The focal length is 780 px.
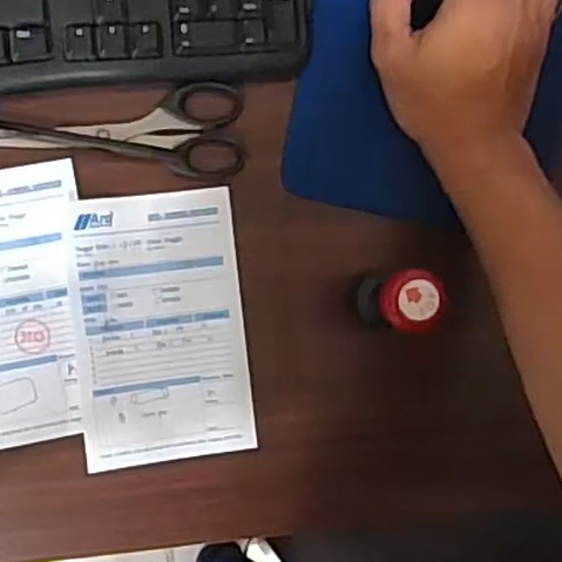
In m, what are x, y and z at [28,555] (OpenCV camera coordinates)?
(-0.150, 0.163, 0.446)

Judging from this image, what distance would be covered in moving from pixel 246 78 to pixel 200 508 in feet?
0.867

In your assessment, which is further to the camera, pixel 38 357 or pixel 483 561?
pixel 483 561

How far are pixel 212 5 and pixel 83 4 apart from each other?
7.4 centimetres

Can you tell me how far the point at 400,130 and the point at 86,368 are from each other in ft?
0.796

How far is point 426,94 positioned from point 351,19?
0.070 metres

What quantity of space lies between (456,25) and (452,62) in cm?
2.1

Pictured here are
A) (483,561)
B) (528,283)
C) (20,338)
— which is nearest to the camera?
(528,283)

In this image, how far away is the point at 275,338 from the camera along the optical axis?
0.491m

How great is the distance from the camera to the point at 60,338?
1.521 ft

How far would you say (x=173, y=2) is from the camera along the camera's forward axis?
462 millimetres

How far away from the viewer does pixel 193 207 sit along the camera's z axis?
1.577 ft

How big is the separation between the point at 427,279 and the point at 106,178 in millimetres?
197

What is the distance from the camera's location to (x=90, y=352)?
461mm

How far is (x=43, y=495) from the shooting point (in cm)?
45.2

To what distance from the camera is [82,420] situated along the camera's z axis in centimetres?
46.2

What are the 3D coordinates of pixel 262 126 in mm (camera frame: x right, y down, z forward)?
(-12, -94, 486)

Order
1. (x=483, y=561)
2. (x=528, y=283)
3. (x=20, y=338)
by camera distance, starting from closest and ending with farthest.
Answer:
(x=528, y=283) < (x=20, y=338) < (x=483, y=561)

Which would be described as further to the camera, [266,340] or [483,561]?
[483,561]

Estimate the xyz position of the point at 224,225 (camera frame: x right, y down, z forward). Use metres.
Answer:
(-0.035, -0.034, 0.485)

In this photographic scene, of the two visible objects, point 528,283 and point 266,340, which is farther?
point 266,340

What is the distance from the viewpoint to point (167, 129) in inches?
18.70

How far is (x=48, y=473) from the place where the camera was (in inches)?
17.90
